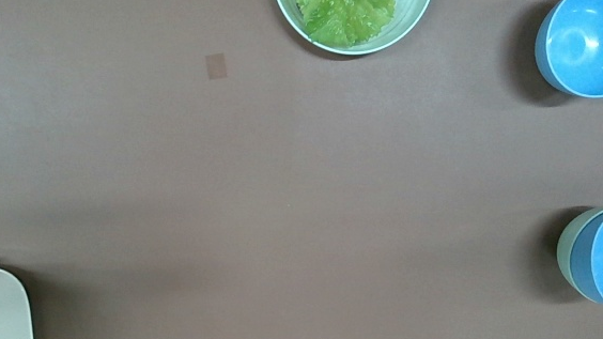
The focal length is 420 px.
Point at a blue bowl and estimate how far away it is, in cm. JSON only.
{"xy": [587, 249], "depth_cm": 50.0}
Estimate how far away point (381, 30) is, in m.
0.485
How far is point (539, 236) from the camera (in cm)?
57.5
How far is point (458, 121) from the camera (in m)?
0.544
